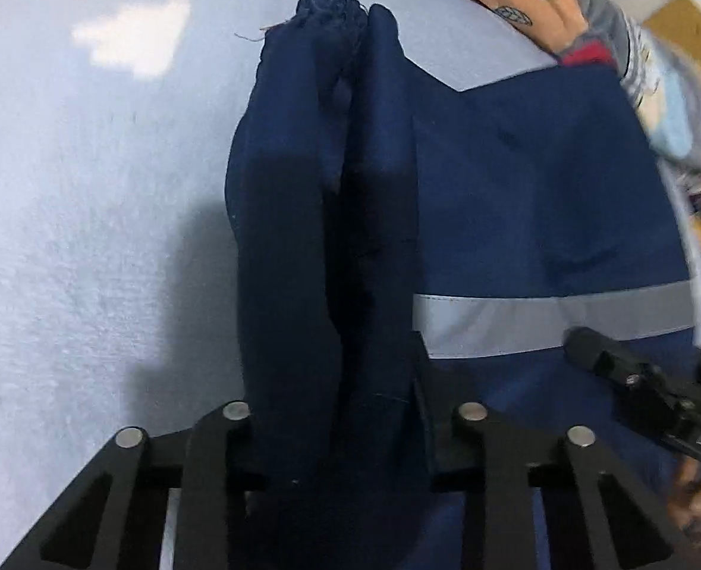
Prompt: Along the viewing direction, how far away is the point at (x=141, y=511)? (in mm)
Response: 54

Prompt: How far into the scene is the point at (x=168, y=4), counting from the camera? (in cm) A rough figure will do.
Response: 17

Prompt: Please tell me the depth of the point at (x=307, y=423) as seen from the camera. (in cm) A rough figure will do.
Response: 8

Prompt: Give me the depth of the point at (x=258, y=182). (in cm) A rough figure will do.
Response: 8

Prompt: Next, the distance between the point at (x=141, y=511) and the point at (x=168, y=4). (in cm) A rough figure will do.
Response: 27

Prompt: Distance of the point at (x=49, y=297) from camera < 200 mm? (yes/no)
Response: yes

